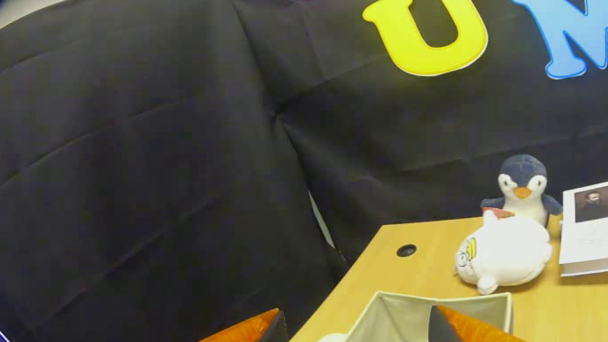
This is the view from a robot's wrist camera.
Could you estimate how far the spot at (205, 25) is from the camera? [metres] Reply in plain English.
Estimated at 0.895 m.
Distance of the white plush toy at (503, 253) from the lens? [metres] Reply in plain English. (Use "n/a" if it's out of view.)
About 0.377 m from the camera.
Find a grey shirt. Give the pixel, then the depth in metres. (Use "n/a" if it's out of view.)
n/a
